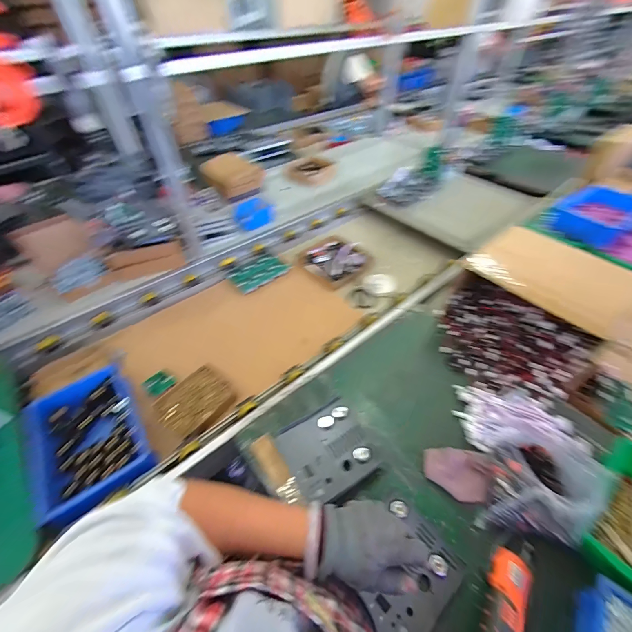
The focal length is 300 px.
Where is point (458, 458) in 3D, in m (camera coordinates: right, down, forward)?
(0.284, 0.284, 0.607)

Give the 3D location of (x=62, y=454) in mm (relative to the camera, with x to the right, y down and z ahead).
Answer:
(-586, 319, 702)

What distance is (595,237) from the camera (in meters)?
0.98

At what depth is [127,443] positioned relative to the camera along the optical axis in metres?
0.72

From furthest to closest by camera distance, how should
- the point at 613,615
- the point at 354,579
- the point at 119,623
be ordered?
the point at 613,615
the point at 354,579
the point at 119,623

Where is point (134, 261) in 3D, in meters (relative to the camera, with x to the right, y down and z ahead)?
(-0.615, -0.186, 1.029)

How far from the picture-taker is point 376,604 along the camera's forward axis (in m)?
0.47

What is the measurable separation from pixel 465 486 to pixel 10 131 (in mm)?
1557

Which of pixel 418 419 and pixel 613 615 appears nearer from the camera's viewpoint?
pixel 613 615

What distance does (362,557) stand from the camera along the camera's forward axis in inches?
12.02

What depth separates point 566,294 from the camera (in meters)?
0.77

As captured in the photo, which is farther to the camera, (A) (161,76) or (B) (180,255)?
(B) (180,255)

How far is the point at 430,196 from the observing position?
1.41 m

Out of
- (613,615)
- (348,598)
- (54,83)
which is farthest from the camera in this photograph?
(54,83)

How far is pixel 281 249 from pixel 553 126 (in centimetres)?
189.1

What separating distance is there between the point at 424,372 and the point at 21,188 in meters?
2.18

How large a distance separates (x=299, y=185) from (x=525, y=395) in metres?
1.40

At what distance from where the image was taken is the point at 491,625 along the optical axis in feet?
1.47

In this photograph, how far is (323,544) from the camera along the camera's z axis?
0.31 m

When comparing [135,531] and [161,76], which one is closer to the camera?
[135,531]

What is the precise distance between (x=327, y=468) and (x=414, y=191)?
1309 mm

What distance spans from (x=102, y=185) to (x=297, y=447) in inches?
46.40

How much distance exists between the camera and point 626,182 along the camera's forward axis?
1.30 metres
